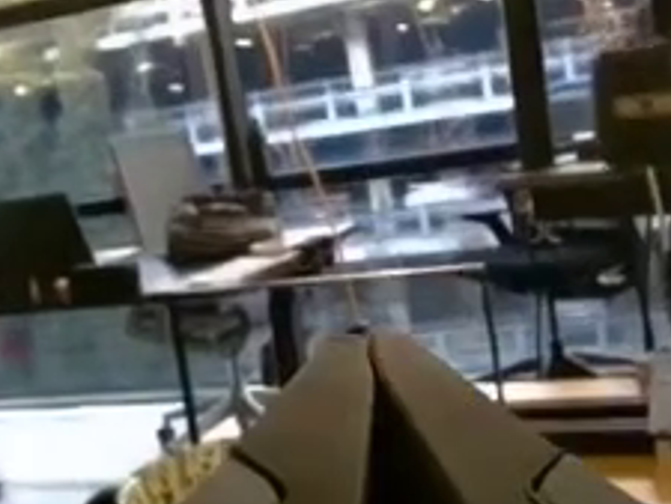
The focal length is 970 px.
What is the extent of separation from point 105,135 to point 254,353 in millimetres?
1084

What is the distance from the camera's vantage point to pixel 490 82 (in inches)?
117.16

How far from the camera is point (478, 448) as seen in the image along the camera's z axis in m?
0.076

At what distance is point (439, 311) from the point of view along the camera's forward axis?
2.993 m

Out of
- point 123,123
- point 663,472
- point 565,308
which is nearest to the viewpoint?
point 663,472

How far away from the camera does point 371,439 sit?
0.082 meters

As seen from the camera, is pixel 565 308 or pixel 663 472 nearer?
pixel 663 472

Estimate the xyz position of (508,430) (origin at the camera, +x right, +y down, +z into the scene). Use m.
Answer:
(0.014, 0.014, 0.079)

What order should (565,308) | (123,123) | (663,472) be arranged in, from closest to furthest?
1. (663,472)
2. (565,308)
3. (123,123)

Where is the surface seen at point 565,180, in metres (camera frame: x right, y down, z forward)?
(0.259, -0.082, 1.111)

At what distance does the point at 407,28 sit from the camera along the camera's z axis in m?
3.010

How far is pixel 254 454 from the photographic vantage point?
2.92 inches

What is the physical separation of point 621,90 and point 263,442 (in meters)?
0.477

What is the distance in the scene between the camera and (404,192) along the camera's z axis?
10.151 feet

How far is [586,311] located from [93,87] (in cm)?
179.1

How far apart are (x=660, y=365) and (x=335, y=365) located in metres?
0.734

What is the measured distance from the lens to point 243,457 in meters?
0.074

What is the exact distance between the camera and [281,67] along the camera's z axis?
312.7 centimetres

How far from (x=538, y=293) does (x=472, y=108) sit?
2.183 feet

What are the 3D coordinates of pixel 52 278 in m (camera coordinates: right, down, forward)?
(-0.660, 0.062, 2.206)

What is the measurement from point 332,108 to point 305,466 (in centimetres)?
307.7

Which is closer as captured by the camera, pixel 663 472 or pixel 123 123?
pixel 663 472
